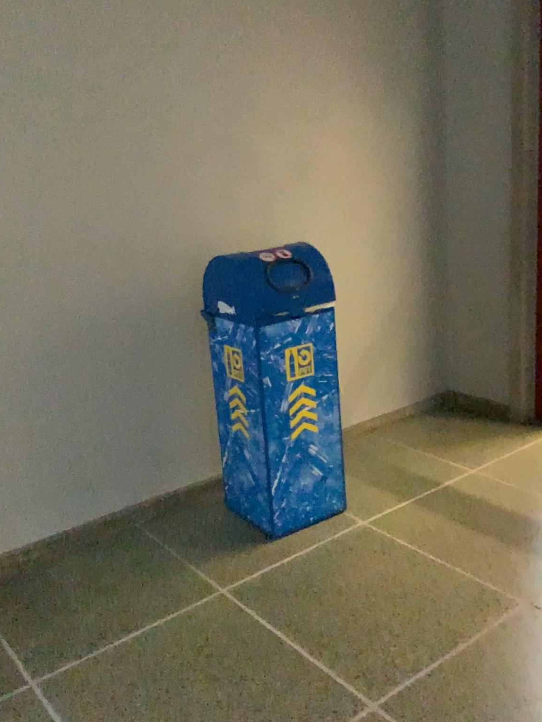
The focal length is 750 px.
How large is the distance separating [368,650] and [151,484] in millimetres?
1264

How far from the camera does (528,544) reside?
277 centimetres

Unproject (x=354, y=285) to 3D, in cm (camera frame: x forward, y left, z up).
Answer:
(368, -41, 37)

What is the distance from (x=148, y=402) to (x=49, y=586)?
80 centimetres

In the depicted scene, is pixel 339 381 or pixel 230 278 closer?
pixel 230 278

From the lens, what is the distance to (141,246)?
295 centimetres

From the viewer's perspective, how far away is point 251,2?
304cm

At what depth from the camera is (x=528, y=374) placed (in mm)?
3845

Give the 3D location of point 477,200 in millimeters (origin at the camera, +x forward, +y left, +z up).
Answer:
(3795, -1049, 813)

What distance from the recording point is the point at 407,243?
388 centimetres

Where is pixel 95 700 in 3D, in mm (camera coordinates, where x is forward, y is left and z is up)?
(2130, 491, -947)

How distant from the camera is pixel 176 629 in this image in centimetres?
243

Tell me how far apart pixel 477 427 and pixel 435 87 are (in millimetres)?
1752

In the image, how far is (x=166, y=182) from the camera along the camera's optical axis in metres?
2.97

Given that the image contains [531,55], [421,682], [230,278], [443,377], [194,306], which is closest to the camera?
[421,682]

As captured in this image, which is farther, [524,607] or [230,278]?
[230,278]

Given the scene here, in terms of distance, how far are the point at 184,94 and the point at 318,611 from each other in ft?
6.54

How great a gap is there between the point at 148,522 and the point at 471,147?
2.38 m

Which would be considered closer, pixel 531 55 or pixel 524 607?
pixel 524 607

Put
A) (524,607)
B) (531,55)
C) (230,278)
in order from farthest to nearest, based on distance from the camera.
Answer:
1. (531,55)
2. (230,278)
3. (524,607)

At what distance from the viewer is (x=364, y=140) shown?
11.7 ft

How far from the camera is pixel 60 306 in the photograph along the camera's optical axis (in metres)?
2.79

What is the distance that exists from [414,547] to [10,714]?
1451 mm
